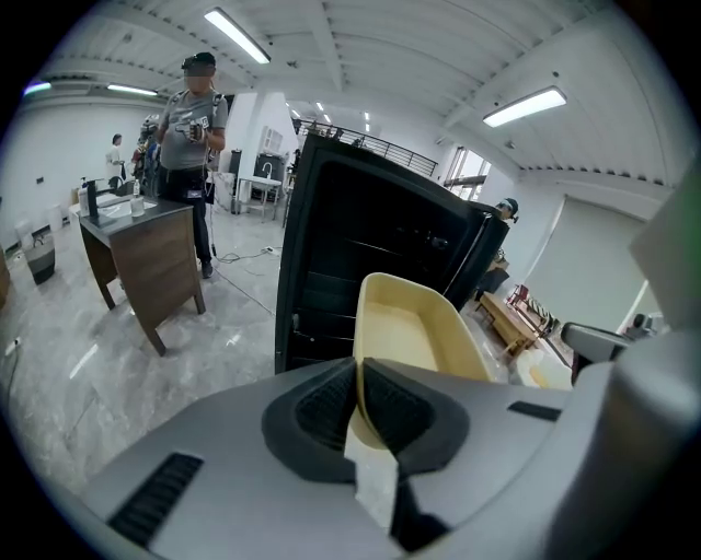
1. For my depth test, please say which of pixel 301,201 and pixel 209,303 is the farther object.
pixel 209,303
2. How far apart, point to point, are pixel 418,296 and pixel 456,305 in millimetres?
223
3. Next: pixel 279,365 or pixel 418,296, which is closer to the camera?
pixel 418,296
